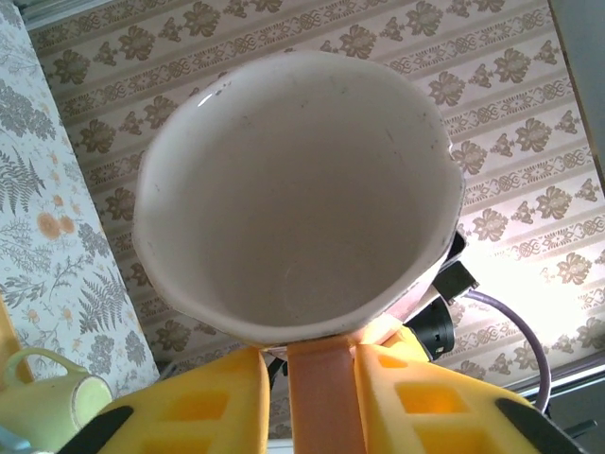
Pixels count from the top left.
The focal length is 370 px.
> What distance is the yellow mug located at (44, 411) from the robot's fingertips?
about 0.350 meters
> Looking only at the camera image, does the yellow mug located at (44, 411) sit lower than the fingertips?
yes
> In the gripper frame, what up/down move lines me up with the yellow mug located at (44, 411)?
down by 0.215 meters
